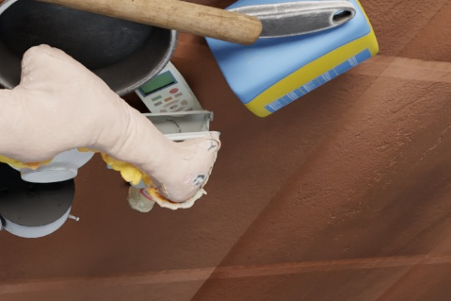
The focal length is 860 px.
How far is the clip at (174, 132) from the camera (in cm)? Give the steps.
Opposite edges: (102, 157), (212, 113)
Physical size ≈ 13.6 cm
Size in pixels = √((212 - 102)² + (157 - 113)²) = 118 px
Distance from the camera = focal length × physical size / size in pixels = 860 × 13.6 / 118 = 99.1 cm
